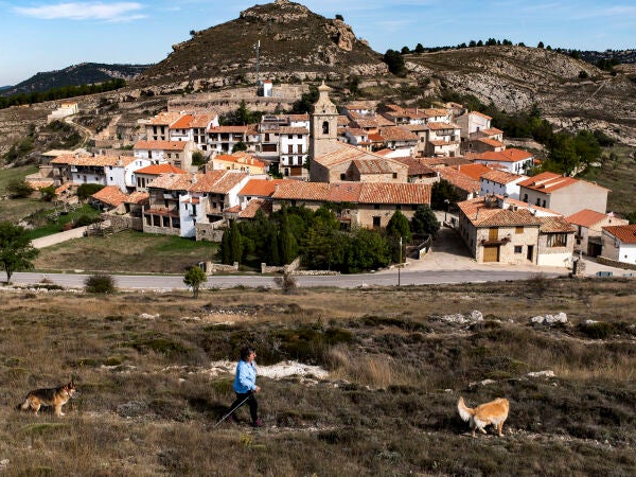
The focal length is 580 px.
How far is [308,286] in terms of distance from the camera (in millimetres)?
36527

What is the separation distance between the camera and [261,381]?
43.7ft

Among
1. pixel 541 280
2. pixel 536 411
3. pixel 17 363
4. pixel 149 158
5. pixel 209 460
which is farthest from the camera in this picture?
pixel 149 158

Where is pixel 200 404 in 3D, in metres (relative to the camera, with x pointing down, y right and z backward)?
(3.28, -2.32, -11.52)

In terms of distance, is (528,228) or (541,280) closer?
(541,280)

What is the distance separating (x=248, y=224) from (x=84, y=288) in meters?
15.0

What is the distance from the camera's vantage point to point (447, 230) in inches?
2013

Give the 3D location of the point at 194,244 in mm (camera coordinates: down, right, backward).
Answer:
(493, -10464, -49326)

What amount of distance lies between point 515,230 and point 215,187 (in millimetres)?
25706

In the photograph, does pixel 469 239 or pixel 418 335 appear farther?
pixel 469 239

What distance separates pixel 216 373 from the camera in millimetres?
14076

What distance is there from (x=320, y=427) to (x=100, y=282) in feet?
83.0

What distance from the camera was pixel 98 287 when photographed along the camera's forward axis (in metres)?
32.4

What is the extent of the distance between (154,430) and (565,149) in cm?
7656

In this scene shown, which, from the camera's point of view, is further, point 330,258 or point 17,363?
point 330,258

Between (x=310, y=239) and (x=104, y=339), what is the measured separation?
87.4 ft

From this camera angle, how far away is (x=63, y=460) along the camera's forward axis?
26.8 feet

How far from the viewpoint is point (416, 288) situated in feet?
113

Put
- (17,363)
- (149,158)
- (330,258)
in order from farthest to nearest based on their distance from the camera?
(149,158)
(330,258)
(17,363)

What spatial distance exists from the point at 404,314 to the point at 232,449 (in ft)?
46.9

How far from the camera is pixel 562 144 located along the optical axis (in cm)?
7842

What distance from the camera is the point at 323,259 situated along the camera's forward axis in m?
42.3

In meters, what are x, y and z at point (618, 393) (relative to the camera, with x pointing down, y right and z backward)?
(3.15, 6.10, -11.91)
